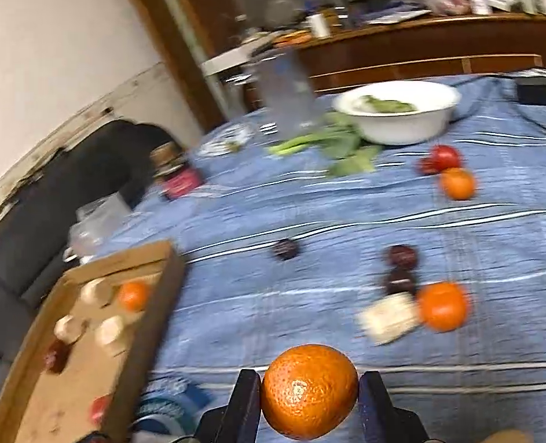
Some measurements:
Prompt: Camera distance of the spot at pixel <463, 250>?
Response: 24.2 centimeters

Prompt: Camera distance of the spot at pixel <188, 73>?
Response: 148.2 centimeters

Prompt: Camera distance of the spot at pixel <431, 210>?
Response: 29.3 centimeters

Prompt: Camera distance of the spot at pixel <267, 141>?
Response: 59.0 centimeters

Prompt: Camera distance of the spot at pixel <116, 101>?
Response: 148.4 centimeters

